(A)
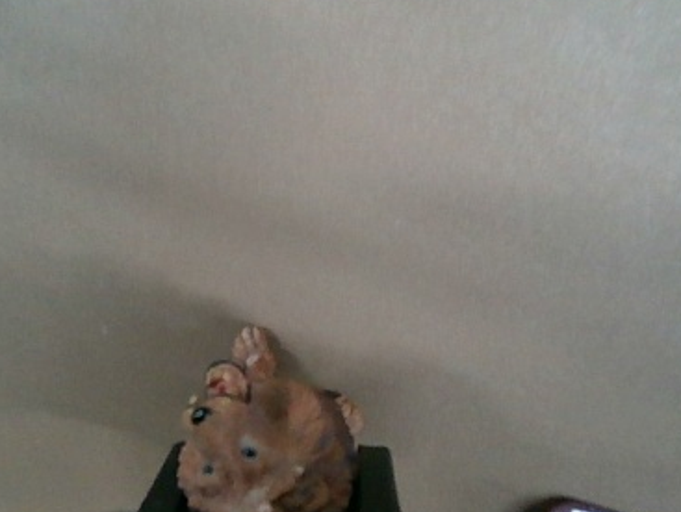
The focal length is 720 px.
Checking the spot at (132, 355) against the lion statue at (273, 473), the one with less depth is the lion statue at (273, 473).
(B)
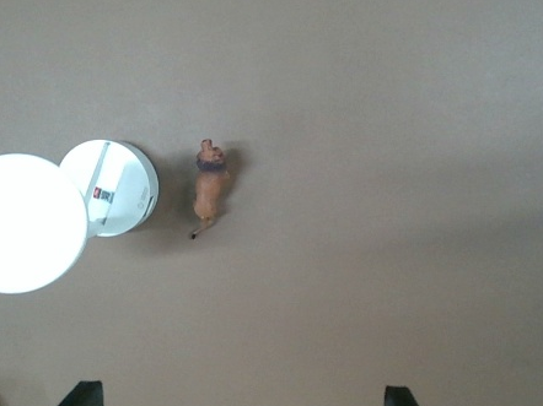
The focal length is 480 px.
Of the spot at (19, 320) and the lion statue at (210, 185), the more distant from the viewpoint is the spot at (19, 320).
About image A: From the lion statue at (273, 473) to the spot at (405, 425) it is 3.0 inches.
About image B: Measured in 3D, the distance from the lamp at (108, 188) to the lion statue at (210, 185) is 5.4 inches.
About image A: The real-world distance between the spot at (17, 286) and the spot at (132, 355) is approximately 1.4 inches.
